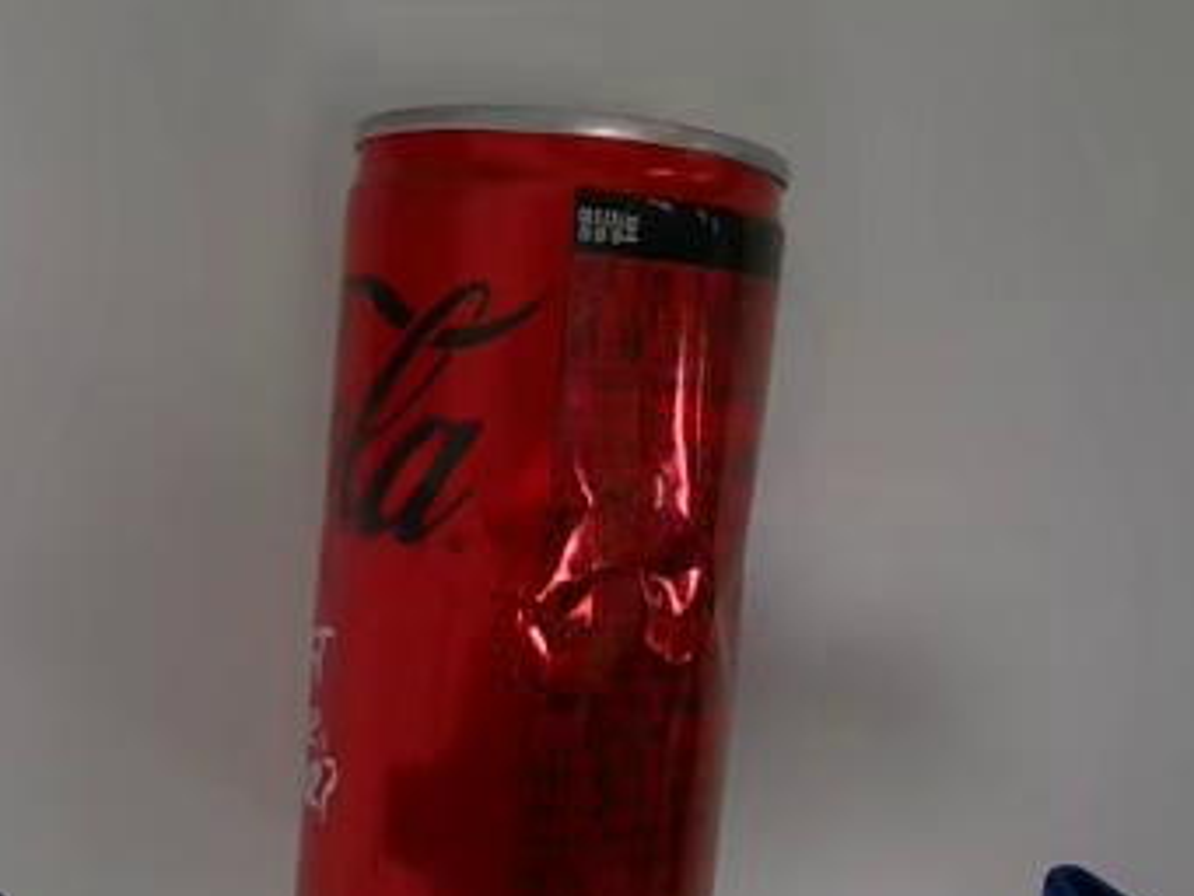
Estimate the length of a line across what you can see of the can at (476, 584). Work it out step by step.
Actual span ≈ 4.7 cm
Edges: (321, 571), (737, 606)
Span in the image = √((737 − 321)² + (606 − 571)²) = 417 px
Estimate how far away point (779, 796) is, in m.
0.20
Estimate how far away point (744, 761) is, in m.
0.20
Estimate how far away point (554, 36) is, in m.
0.19
